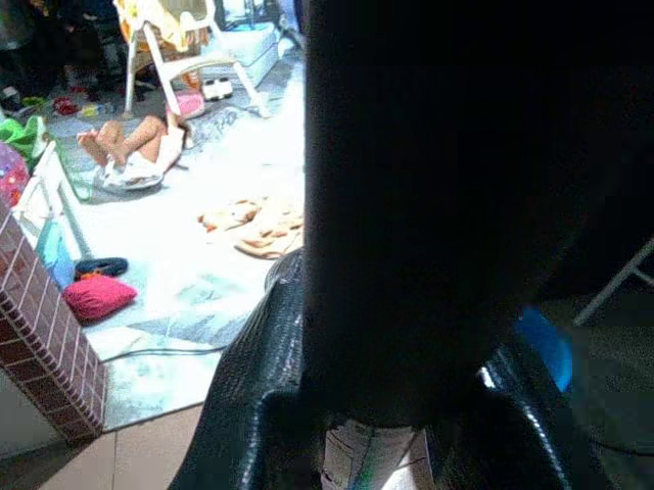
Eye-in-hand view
**Question:** How far off is the point at (189,334) from whoever took this picture, in inches? Leave out the unit.
**Answer:** 43.1

**Question:** Find the distance between the point at (594,381) and the point at (187,311). (in inches) Leave out the unit.
**Answer:** 39.9

**Question:** Compute the depth of the point at (150,453) in camera coordinates. (in inches) Leave out the unit.
**Answer:** 34.0

**Question:** Compared to the point at (589,379), how much farther from the lens is the point at (187,311), in inches? Leave out the unit.
**Answer:** 8.7

**Question:** What distance is the point at (594,381) from the camera at, in inches? Leave out the unit.
**Answer:** 36.7

**Question:** Which is closest to the camera between the point at (64,187) and the point at (144,387)?
**Answer:** point at (144,387)

**Question:** Roughly how far is the point at (150,453) from the point at (189,334) in the actual scene, in inches? Leave out the unit.
**Answer:** 11.9

**Question:** Please estimate how far the point at (144,387) lies from the point at (589,379). (in inches) Leave out the unit.
**Answer:** 39.9

